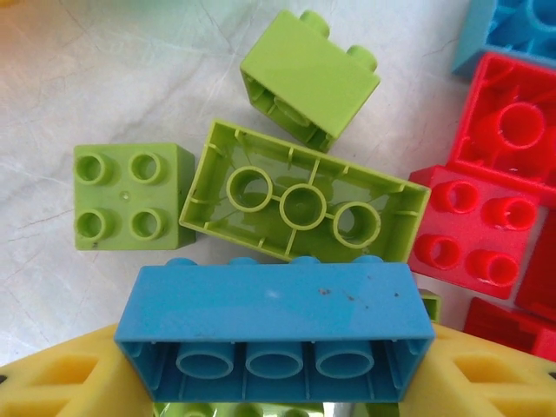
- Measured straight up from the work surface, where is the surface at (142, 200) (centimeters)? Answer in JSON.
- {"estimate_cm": 1.9}
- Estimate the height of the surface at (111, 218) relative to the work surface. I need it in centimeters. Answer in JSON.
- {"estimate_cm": 2.0}
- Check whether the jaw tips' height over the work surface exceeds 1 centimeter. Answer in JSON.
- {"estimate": true}
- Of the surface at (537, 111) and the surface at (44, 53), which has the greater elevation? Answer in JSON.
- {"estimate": "surface at (537, 111)"}
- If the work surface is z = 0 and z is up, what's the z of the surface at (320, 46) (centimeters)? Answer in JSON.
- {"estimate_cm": 3.2}
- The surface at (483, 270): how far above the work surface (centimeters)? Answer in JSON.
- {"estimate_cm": 2.1}
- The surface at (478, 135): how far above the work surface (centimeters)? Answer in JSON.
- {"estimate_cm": 1.9}
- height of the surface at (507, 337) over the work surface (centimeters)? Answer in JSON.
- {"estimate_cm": 1.8}
